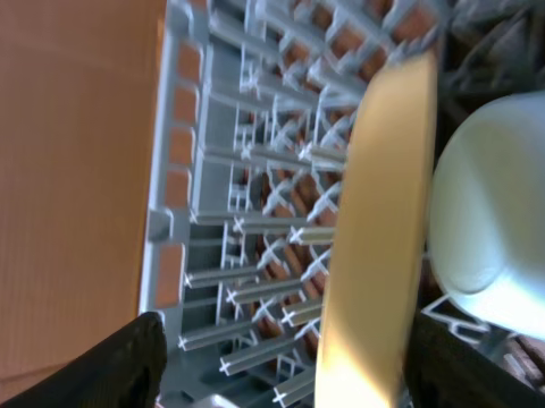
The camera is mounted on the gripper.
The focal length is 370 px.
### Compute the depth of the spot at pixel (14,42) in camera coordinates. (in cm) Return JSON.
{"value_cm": 39.2}

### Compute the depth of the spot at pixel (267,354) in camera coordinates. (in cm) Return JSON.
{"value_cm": 31.5}

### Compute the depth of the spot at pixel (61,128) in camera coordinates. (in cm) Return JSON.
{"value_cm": 43.7}

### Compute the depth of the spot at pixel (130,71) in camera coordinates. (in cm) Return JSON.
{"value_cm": 48.6}

